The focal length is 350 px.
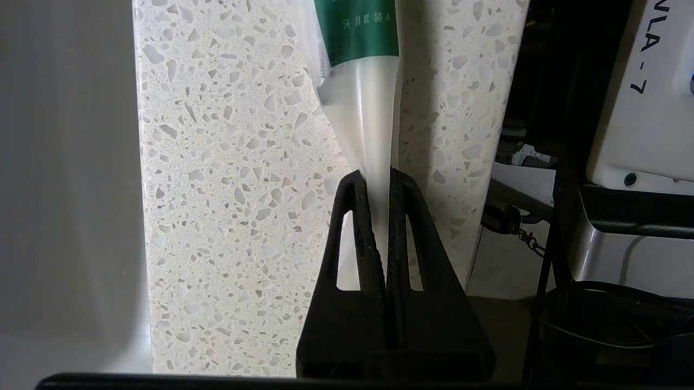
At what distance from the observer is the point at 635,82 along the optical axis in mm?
227

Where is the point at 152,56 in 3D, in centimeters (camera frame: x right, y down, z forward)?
(-6.5, -4.8, 11.7)

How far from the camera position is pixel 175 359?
0.496 feet

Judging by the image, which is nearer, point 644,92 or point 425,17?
point 425,17

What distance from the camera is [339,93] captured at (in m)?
0.107

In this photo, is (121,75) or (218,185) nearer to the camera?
(218,185)

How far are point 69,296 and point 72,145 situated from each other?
0.409 ft

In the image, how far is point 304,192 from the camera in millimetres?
127

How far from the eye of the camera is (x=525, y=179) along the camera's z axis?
0.666 meters

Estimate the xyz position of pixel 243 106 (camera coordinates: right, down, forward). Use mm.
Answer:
(-36, -32, 121)

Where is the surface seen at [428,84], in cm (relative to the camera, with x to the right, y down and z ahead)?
(2.7, -3.8, 11.6)

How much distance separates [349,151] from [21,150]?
0.902ft

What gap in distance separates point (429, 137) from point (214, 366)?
0.131m

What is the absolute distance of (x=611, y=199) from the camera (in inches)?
10.27

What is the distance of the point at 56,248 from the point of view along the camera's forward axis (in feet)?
0.900

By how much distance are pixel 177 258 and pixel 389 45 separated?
10.9cm

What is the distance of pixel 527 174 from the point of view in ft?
2.178

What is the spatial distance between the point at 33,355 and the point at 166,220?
27.0 cm

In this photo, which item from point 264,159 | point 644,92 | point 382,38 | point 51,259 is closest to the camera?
point 382,38

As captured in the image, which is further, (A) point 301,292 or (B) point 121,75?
(B) point 121,75

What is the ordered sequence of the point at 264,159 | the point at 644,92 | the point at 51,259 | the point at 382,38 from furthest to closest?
the point at 51,259 → the point at 644,92 → the point at 264,159 → the point at 382,38

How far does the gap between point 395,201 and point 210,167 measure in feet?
0.220

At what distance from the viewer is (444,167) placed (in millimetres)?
124
